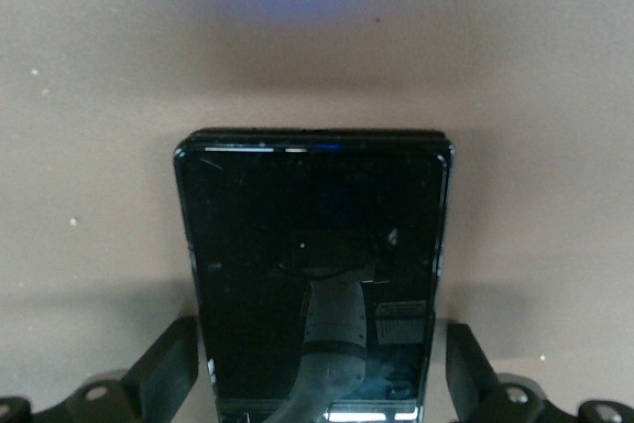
### Figure out the three-component gripper-frame offset to the phone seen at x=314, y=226. No need to be exact. Reply in plain English.
Travel 0 cm to the left, 5 cm up and 4 cm back.

